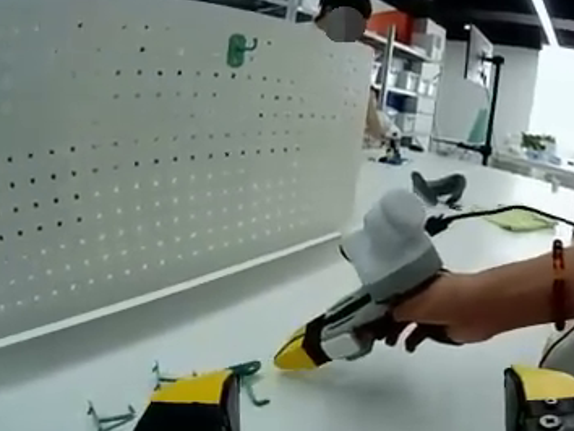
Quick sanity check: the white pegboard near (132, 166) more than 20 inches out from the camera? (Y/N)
N.

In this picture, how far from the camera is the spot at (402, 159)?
About 66 inches.

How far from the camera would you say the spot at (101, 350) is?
About 13 inches.

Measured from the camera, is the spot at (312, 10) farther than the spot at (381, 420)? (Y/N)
Y.

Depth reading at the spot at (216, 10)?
About 14 inches.

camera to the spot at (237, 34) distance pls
About 16 inches.

